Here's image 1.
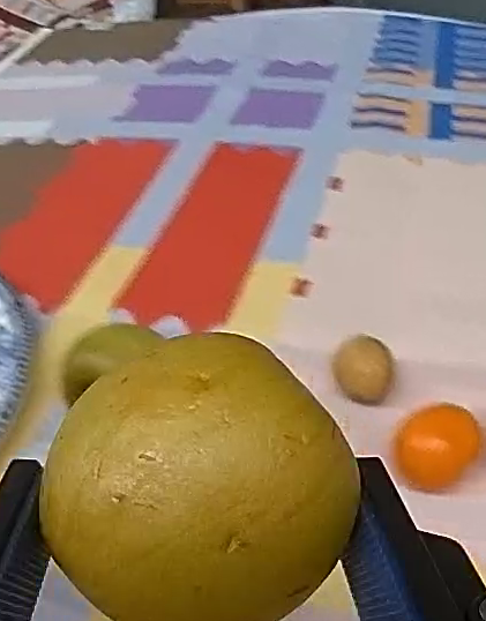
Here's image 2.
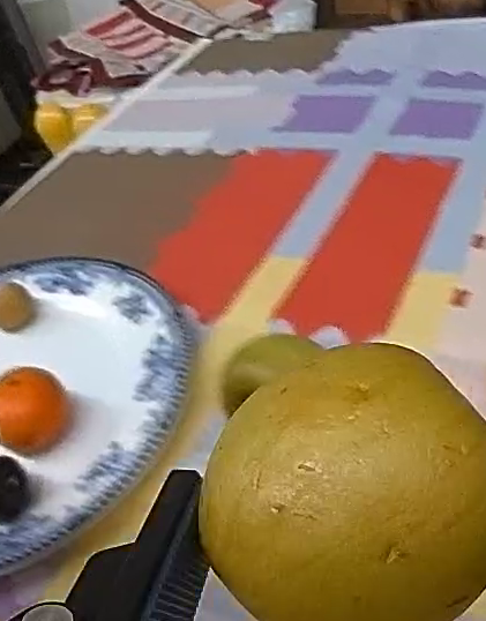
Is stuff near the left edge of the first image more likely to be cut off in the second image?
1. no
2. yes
1. no

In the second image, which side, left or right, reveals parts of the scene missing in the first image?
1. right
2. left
2. left

